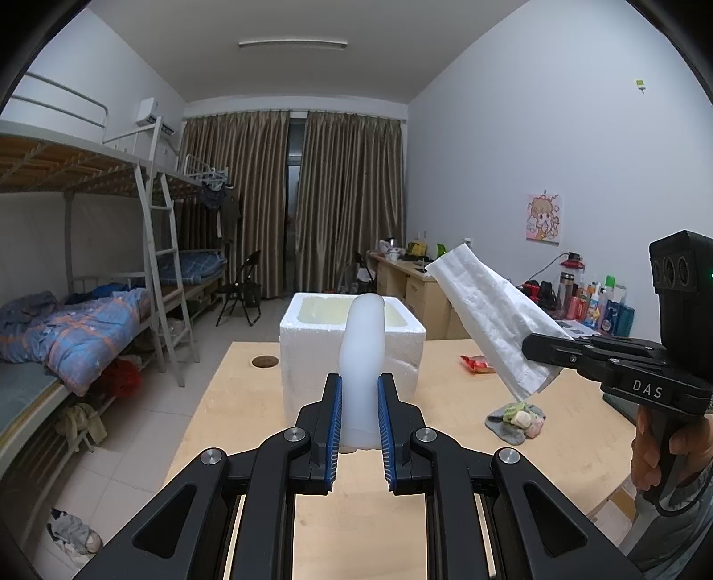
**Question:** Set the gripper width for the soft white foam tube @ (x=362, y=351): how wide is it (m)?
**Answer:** 0.019 m.

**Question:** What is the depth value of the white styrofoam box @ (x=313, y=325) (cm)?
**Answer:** 31.6 cm.

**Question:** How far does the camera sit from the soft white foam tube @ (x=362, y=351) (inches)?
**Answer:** 5.1 in.

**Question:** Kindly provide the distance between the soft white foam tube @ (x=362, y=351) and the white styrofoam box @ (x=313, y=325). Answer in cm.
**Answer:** 19.4 cm.

